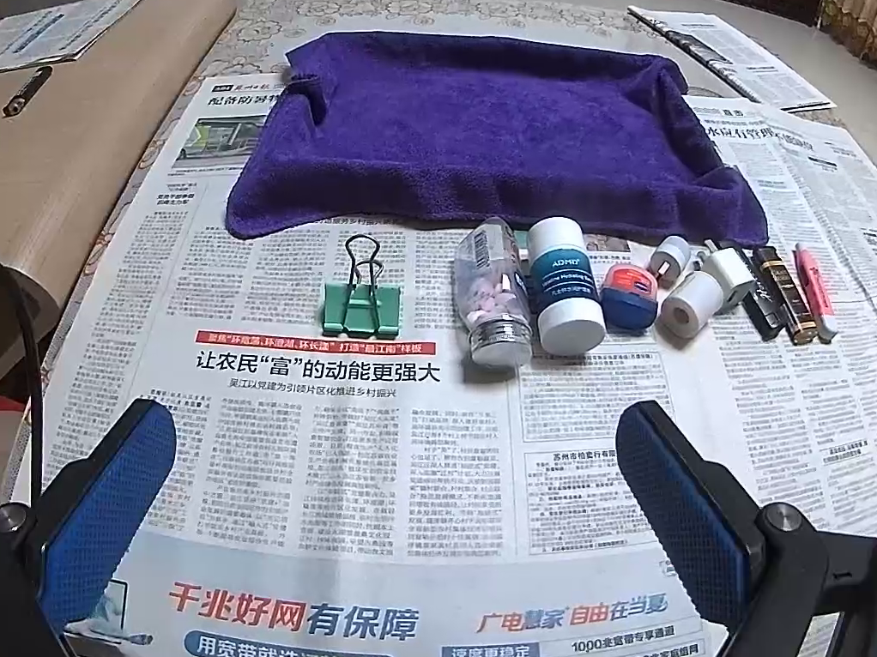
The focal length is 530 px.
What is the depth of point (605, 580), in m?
0.191
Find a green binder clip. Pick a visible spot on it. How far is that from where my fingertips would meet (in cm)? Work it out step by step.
Where the fingertips would meet: at (396, 392), depth: about 13.1 cm
Green binder clip: at (360, 310), depth: about 28.9 cm
Forward = object depth - fingertip depth = 28.9 - 13.1 = 15.8 cm
Right of the fingertips: about -2.0 cm
Down from the fingertips: about -0.4 cm
Total distance = sqrt(forward^2 + right^2 + down^2) = sqrt(15.8^2 + (-2.0)^2 + (-0.4)^2) = 15.9 cm
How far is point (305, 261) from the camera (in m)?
0.320
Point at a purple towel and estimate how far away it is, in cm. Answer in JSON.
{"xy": [432, 128], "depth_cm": 40.8}
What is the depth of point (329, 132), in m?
0.405
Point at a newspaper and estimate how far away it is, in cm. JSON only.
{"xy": [394, 553], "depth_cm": 20.5}
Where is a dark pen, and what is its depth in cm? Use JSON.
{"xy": [27, 93], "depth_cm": 38.7}
